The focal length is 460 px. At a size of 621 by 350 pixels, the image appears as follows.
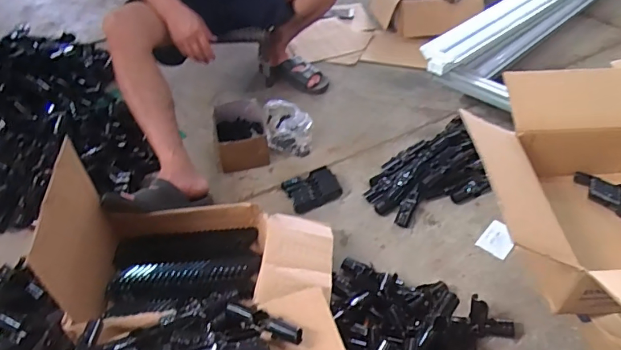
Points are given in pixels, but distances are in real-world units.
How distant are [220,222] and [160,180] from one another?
6.81 inches

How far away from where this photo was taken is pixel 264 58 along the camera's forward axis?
4.868 feet

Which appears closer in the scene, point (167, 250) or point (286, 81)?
point (167, 250)

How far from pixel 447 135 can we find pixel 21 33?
134.2 cm

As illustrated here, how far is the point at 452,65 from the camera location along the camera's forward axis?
1263 millimetres

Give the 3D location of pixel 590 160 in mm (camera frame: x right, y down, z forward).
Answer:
(565, -29, 921)

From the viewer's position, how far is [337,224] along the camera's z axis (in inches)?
42.67

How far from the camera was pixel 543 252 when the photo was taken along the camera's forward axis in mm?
654

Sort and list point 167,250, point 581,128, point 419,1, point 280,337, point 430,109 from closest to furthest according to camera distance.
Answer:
point 280,337
point 581,128
point 167,250
point 430,109
point 419,1

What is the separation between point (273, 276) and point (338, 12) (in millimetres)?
1341

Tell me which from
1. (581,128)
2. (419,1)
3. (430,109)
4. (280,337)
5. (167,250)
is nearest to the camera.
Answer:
(280,337)

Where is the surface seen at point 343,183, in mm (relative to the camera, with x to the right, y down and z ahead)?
(85, 21, 1158)

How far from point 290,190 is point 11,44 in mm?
1022

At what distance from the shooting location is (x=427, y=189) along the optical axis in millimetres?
1103

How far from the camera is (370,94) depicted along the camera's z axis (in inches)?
59.00

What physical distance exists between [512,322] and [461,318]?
91 mm

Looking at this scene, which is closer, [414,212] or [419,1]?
[414,212]

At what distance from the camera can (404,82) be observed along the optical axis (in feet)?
4.995

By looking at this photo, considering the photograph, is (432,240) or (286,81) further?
(286,81)

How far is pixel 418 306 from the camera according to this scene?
2.772 ft

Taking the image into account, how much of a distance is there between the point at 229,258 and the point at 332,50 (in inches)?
39.33

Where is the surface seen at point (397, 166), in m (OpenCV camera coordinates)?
(0.221, -0.021, 1.159)

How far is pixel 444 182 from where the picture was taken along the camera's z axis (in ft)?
3.640
